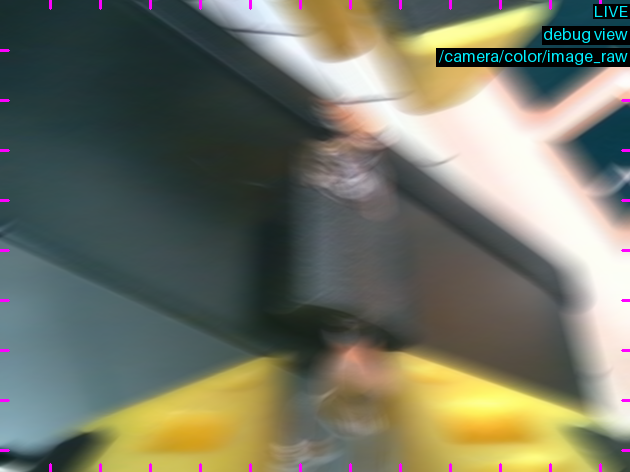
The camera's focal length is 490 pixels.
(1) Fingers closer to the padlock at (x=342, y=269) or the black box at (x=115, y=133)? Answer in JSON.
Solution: {"answer": "padlock"}
